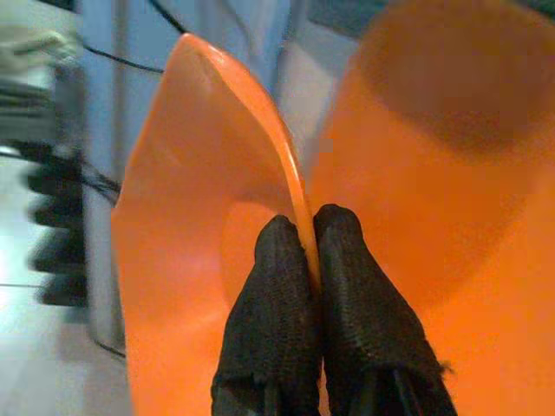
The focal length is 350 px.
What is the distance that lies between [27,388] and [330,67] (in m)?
0.710

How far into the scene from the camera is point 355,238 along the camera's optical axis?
0.075 metres

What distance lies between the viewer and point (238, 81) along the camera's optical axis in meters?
0.098

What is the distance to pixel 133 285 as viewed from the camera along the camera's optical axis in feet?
0.743

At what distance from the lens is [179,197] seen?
207mm

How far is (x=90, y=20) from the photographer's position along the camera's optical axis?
375 mm

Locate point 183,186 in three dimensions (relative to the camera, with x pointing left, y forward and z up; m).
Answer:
(0.055, 0.201, 0.014)

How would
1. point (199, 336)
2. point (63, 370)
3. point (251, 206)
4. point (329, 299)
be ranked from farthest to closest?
point (63, 370) > point (199, 336) > point (251, 206) > point (329, 299)

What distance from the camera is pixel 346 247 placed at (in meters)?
0.072

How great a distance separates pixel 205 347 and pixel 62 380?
0.583 meters

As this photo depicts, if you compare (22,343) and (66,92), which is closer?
(66,92)

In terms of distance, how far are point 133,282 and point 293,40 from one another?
1.107 feet

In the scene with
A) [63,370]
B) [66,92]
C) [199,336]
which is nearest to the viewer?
[199,336]

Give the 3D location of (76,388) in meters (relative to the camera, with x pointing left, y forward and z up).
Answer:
(0.360, 0.619, -0.314)

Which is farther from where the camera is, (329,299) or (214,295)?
(214,295)

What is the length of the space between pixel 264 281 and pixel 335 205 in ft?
0.096

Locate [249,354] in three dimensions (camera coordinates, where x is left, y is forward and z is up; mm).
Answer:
(5, 58, -24)

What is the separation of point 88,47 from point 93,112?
0.245 ft

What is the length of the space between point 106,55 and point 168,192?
0.280m

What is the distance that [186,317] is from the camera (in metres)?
0.218

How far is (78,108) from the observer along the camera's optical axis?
0.401 m

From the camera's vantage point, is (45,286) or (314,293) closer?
(314,293)

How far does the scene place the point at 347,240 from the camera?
0.242 ft
